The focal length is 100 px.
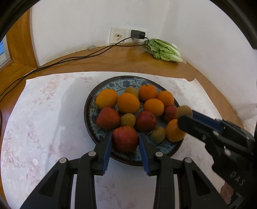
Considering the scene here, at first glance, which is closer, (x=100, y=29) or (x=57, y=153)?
(x=57, y=153)

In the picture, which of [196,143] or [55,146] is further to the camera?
[196,143]

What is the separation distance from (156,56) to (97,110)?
0.36m

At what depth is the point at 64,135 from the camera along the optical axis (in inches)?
4.97

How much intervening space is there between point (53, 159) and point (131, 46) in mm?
514

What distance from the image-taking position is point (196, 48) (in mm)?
394

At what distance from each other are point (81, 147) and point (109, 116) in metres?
0.06

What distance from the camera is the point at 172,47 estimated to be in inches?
14.90

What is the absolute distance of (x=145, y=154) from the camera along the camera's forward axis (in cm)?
8.1

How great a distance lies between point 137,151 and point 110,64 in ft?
0.84

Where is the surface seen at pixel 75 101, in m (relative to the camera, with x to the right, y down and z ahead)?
(-0.091, -0.015, 0.166)

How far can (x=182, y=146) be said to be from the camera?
0.15m

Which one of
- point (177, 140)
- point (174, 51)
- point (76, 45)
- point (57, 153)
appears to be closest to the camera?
point (57, 153)

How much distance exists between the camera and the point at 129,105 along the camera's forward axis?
0.14m

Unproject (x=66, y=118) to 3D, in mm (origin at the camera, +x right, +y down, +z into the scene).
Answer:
(-95, 15, 143)

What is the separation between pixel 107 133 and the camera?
0.11 metres

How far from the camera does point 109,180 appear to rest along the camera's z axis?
0.10 meters
